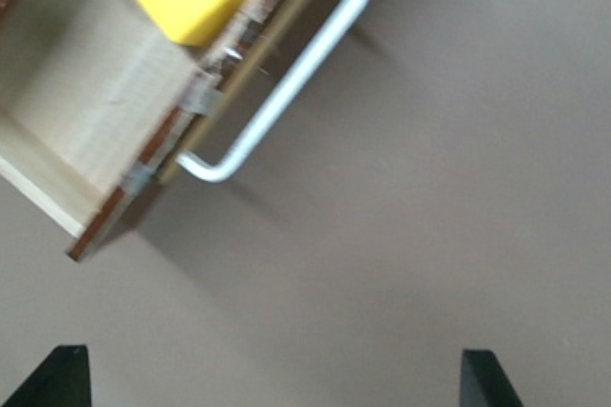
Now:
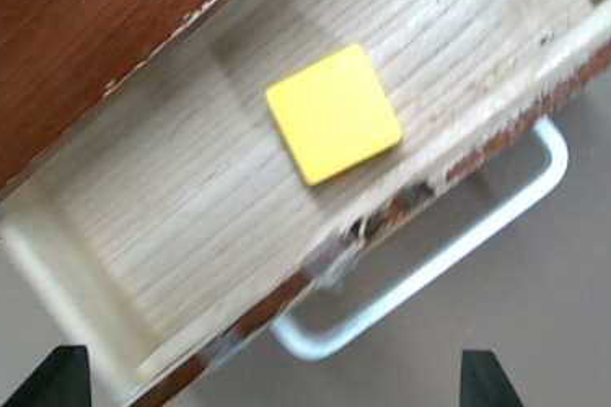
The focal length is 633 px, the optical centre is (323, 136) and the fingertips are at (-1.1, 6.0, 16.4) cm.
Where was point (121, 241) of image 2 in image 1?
[67, 136]
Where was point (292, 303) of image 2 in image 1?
[174, 129]
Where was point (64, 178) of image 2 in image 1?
[11, 98]
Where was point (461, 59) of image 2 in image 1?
out of view
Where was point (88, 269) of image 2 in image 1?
[46, 161]
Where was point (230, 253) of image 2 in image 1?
[146, 121]
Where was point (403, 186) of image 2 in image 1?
[240, 26]
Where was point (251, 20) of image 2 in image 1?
out of view
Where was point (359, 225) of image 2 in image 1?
[216, 64]
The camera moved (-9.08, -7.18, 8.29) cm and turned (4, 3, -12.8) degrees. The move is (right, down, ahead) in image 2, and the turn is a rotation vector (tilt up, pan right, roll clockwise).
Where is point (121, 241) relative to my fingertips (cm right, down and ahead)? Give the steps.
In image 1: (67, 136)
Lens distortion: small
Without the rotation = (67, 136) rotated by (-4, -3, 12.8) degrees = (30, 119)
Disparity in y = 119 - 241 = -122 px
Pixels from centre = 119 - 136 = -17 px
Depth = (focal length · move down - pixels from centre · move ahead) / disparity = (633 · (-7.18) - (-17) · 8.29) / (-122) = (-4544.94 - (-140.93)) / (-122) = -4404.01 / (-122) = 36.1 cm
Right of the camera = (x - centre x) · depth / focal length = (121 - 323) · 36.1 / 633 = -11.5 cm
Down from the camera = (y - centre y) · depth / focal length = (241 - 136) · 36.1 / 633 = 6.0 cm
Offset = (right, down, depth) - fingertips = (-11.5, 6.0, 36.1) - (-1.1, 6.0, 16.4) = (-10.4, 0.0, 19.7) cm
Between the fingers? no
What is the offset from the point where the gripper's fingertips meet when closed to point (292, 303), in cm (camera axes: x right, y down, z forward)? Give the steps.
In image 1: (174, 129)
Lens distortion: small
Without the rotation = (174, 129) rotated by (-4, -3, 12.8) degrees = (139, 136)
Disparity in y = 136 - 303 = -167 px
Pixels from centre = 136 - 136 = 0 px
Depth = (focal length · move down - pixels from centre · move ahead) / disparity = (633 · (-7.18) - 0 · 8.29) / (-167) = (-4544.94 - 0) / (-167) = -4544.94 / (-167) = 27.2 cm
Right of the camera = (x - centre x) · depth / focal length = (292 - 323) · 27.2 / 633 = -1.3 cm
Down from the camera = (y - centre y) · depth / focal length = (303 - 136) · 27.2 / 633 = 7.2 cm
Offset = (right, down, depth) - fingertips = (-1.3, 7.2, 27.2) - (-1.1, 6.0, 16.4) = (-0.2, 1.2, 10.8) cm
Between the fingers? no
